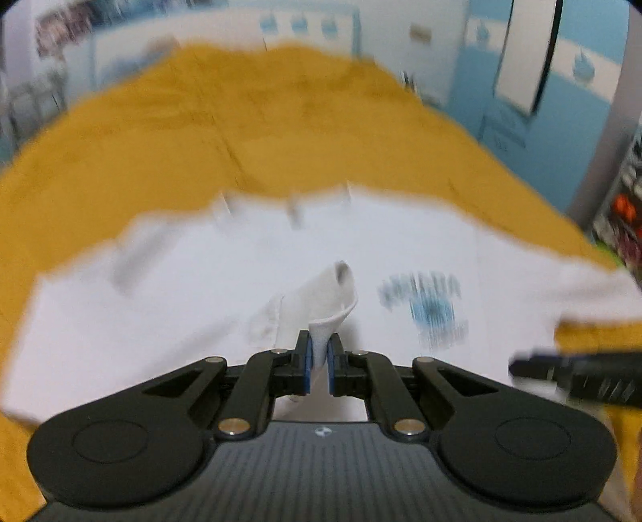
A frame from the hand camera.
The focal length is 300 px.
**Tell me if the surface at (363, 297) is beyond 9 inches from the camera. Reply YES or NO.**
YES

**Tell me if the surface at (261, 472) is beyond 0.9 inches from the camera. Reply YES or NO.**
YES

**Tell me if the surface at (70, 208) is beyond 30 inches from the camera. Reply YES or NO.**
NO

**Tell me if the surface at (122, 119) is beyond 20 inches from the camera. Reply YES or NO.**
YES

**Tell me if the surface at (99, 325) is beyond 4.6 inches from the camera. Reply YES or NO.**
YES

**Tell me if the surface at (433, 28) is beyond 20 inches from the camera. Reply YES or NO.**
YES

